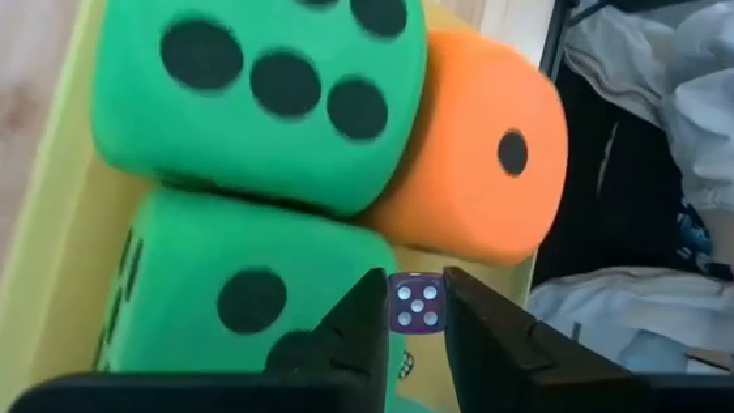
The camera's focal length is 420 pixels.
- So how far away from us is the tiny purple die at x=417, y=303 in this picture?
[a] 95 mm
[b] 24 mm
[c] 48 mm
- a
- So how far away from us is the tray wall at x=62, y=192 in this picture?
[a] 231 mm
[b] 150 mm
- b
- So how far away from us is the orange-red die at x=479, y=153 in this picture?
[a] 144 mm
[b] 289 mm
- a
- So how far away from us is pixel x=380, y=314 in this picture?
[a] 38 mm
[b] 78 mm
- b
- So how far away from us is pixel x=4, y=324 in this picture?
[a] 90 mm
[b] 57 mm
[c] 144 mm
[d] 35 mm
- c
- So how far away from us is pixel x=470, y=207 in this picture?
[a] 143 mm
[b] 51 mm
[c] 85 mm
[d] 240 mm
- a
